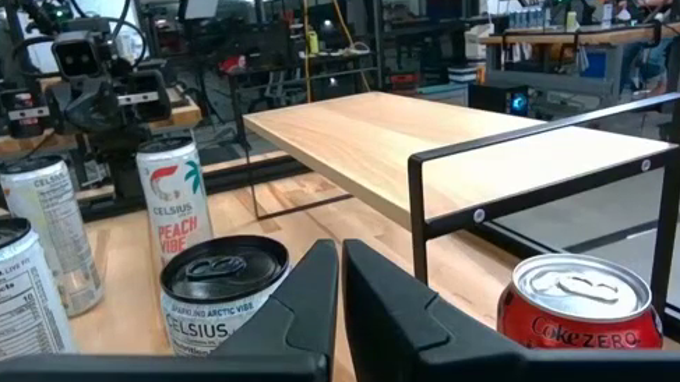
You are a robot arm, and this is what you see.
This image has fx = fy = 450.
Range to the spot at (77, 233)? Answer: ~423 mm
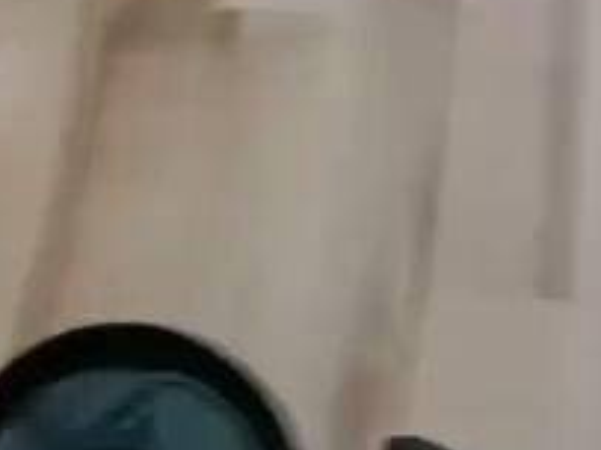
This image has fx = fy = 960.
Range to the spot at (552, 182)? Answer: ~348 mm
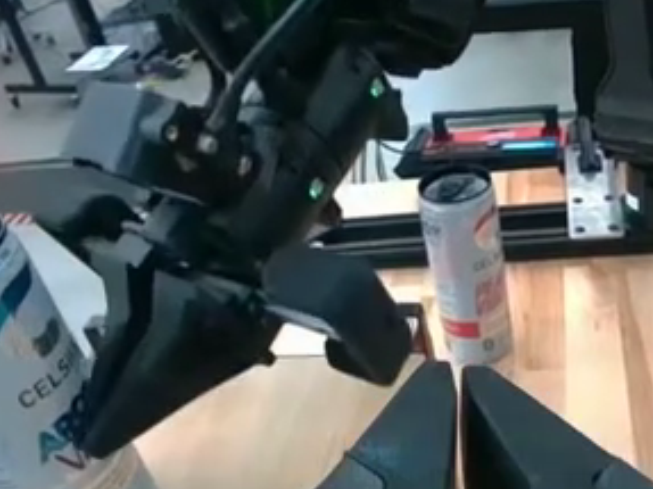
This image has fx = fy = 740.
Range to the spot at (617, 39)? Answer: ~559 mm
